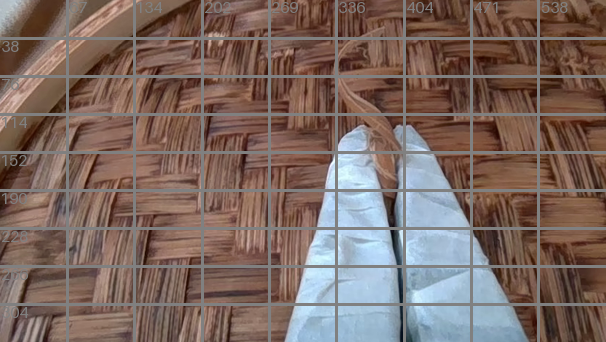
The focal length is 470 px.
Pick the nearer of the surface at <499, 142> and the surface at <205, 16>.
That would be the surface at <499, 142>.

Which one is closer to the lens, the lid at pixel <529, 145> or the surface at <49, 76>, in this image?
The lid at pixel <529, 145> is nearer.

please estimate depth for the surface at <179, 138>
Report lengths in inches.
I'd estimate 6 inches.

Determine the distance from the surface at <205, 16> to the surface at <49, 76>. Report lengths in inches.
Estimated: 2 inches.

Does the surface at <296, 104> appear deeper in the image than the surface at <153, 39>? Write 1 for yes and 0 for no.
0

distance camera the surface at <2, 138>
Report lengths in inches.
7 inches, roughly.

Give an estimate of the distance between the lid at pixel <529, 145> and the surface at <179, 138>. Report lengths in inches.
approx 4 inches

